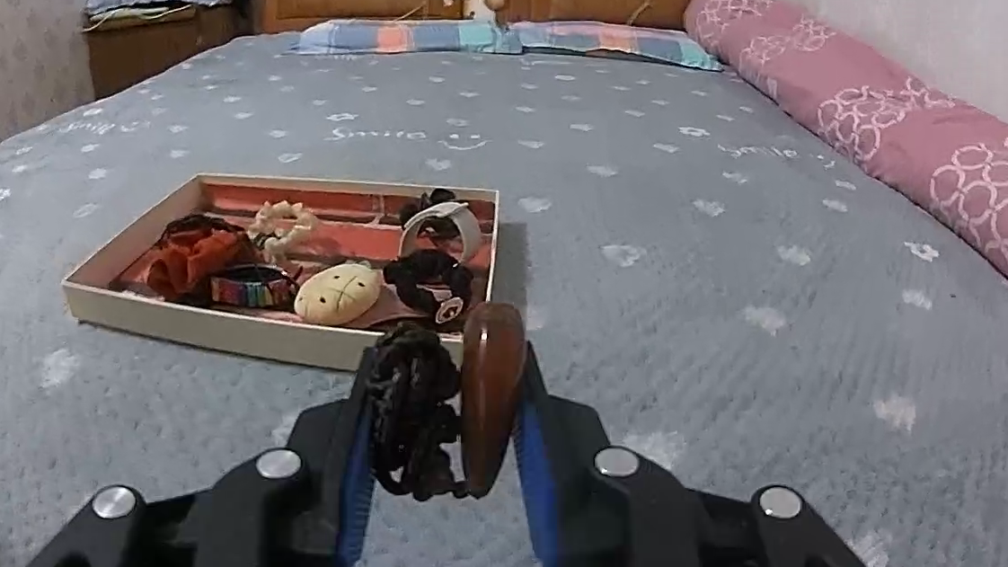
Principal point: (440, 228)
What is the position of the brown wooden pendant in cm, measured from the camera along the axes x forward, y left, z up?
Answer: (9.6, -0.9, -3.2)
